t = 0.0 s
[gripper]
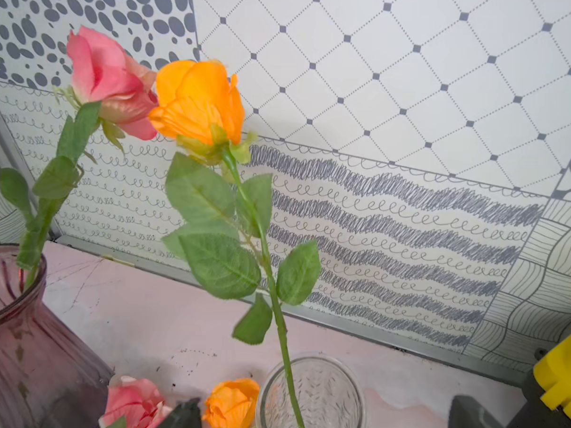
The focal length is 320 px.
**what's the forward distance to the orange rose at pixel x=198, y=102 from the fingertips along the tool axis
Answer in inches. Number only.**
6.0

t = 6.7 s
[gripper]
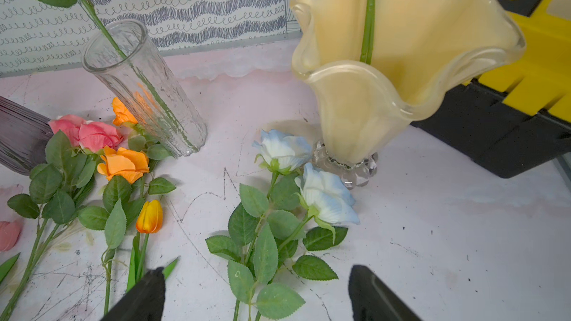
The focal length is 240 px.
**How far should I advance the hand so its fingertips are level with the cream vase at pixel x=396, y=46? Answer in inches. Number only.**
7.1

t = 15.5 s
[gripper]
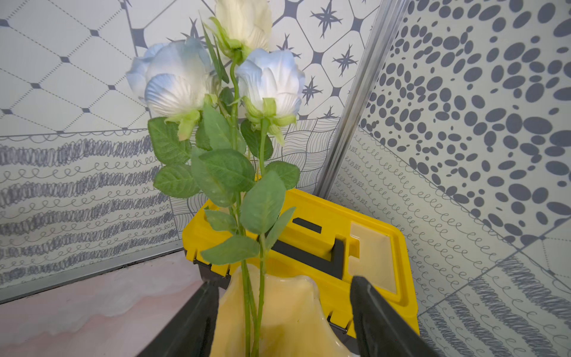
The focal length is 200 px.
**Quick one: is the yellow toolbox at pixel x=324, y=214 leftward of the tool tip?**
no

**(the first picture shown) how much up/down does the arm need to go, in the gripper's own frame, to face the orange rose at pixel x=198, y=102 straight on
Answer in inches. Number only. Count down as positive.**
-2.7

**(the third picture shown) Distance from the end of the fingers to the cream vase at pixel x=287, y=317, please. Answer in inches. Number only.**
6.8

